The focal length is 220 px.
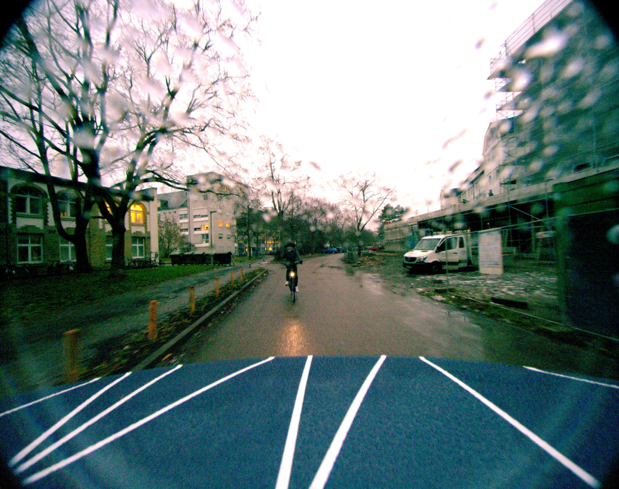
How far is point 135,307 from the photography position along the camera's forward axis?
20.1 feet

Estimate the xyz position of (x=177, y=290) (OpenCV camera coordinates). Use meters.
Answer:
(-5.08, 1.67, 8.28)

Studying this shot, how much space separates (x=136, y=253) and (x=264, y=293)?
21894 millimetres

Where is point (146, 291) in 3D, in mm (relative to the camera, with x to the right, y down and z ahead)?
(-6462, 1744, 8573)

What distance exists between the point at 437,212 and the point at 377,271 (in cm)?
1927

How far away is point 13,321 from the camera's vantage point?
514 centimetres

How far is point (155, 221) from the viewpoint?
24.2 metres

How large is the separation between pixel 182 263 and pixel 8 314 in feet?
56.1

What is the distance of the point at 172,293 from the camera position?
778 cm

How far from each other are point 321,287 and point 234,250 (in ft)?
167

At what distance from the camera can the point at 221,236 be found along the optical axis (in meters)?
52.4

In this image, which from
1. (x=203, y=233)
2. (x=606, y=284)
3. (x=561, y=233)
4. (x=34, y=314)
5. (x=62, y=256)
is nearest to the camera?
(x=606, y=284)

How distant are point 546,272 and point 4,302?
14480 millimetres

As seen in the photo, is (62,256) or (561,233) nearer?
(561,233)

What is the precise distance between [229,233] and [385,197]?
141 ft

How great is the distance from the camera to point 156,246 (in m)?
24.1

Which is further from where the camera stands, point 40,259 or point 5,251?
point 40,259

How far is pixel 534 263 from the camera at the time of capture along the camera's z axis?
161 inches

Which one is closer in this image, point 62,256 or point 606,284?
point 606,284

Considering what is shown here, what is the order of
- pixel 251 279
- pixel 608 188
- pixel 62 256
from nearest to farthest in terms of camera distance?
pixel 608 188 → pixel 251 279 → pixel 62 256

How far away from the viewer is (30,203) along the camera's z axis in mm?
16263

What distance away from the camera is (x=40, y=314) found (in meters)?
5.57

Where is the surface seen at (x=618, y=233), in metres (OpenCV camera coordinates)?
(4.18, -0.18, 2.95)
